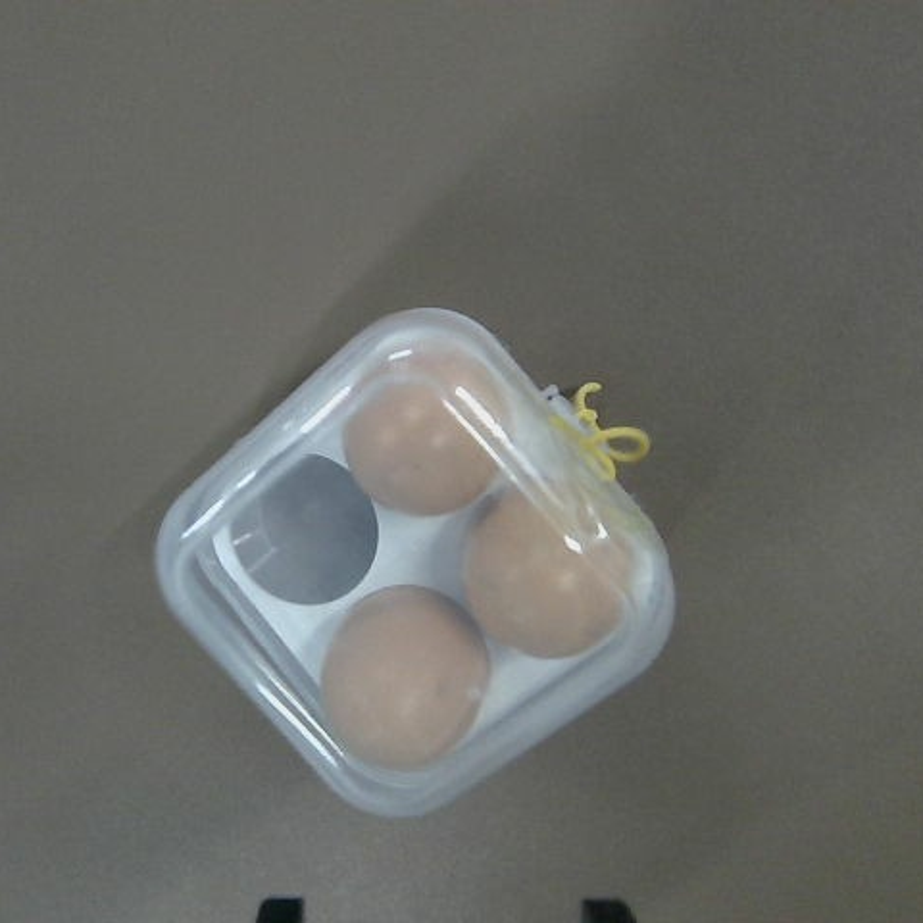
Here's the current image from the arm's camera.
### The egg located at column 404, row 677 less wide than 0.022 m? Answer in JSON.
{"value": false}

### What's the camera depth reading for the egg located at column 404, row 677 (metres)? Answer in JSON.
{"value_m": 0.217}

